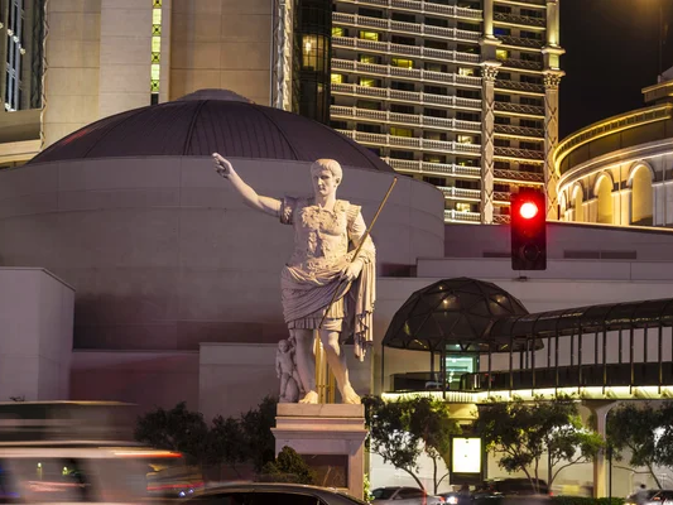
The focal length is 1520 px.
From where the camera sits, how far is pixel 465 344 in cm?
6839

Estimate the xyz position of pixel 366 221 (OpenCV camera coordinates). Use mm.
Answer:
(1508, -1539, 75816)

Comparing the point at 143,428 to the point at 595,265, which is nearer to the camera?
the point at 143,428

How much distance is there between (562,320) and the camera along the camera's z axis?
193 ft

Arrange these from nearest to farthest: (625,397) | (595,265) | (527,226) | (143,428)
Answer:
(527,226), (625,397), (143,428), (595,265)

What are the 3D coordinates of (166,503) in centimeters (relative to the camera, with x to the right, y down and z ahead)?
(-188, 277, 1681)

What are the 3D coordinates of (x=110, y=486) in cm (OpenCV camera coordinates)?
(-236, 245, 1591)

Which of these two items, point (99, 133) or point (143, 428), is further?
point (99, 133)

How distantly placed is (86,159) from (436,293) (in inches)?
801

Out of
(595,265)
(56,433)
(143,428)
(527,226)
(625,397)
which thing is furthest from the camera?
(595,265)

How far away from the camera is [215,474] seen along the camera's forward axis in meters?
61.1

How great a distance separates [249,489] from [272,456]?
824 inches

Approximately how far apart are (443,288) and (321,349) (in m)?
31.3

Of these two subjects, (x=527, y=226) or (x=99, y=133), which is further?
(x=99, y=133)

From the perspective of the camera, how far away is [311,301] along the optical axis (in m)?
31.6

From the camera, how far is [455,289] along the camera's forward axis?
6273cm

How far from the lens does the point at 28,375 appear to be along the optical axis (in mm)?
61693

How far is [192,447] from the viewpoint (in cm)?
6164

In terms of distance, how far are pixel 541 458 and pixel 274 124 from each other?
1004 inches

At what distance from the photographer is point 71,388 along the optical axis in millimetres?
68600

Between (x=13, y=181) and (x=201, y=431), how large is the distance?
66.2ft

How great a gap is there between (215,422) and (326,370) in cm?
3107

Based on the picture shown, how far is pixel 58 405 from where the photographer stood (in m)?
16.3
